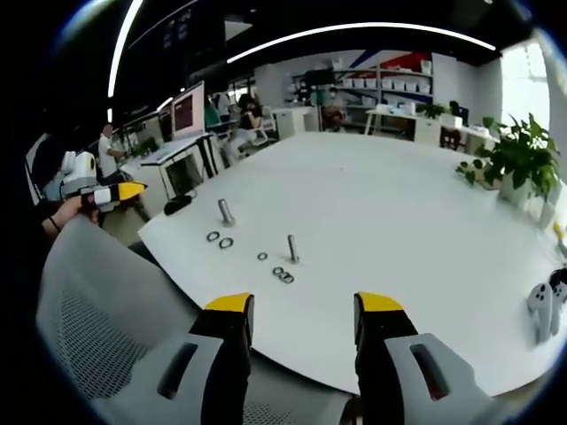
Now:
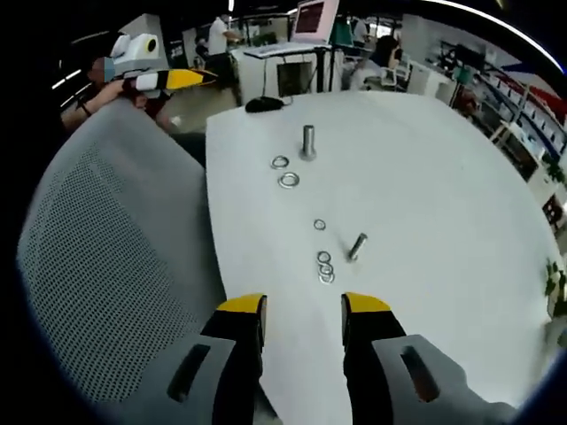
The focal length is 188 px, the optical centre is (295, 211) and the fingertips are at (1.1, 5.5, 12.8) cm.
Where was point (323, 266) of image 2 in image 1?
[281, 275]
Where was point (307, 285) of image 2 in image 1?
[277, 290]
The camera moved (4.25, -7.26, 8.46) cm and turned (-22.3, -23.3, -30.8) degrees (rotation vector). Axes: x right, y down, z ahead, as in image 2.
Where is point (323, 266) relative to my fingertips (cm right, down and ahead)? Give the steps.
Same point in image 1: (281, 275)
Lens distortion: small
Corrected for the turn = (281, 275) rotated by (22.3, 23.3, 30.8) degrees = (344, 207)
Disparity in y = 207 − 266 = -59 px
Pixels from centre = 207 − 211 = -4 px
Depth = (focal length × move down − pixels from centre × move ahead) ÷ disparity = (188 × (-7.26) − (-4) × 8.46) ÷ (-59) = (-1364.88 − (-33.84)) ÷ (-59) = -1331.04 ÷ (-59) = 22.6 cm
Right of the camera ≈ 3.5 cm
Down from the camera ≈ 6.9 cm
From the fingertips = (right, down, depth) − fingertips = (3.5, 6.9, 22.6) − (1.1, 5.5, 12.8) = (2.4, 1.4, 9.8) cm
Would the fingertips close on that exact spot? no
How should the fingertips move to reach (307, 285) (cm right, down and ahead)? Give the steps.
Same point in image 1: (277, 290)
Lens distortion: small
Corrected for the turn = (277, 290) rotated by (22.3, 23.3, 30.8) degrees = (334, 217)
Disparity in y = 217 − 285 = -68 px
Pixels from centre = 217 − 211 = 6 px
Depth = (focal length × move down − pixels from centre × move ahead) ÷ disparity = (188 × (-7.26) − 6 × 8.46) ÷ (-68) = (-1364.88 − 50.76) ÷ (-68) = -1415.64 ÷ (-68) = 20.8 cm
Right of the camera ≈ 1.4 cm
Down from the camera ≈ 8.7 cm
From the fingertips = (right, down, depth) − fingertips = (1.4, 8.7, 20.8) − (1.1, 5.5, 12.8) = (0.3, 3.2, 8.0) cm
Would the fingertips close on that exact spot? no
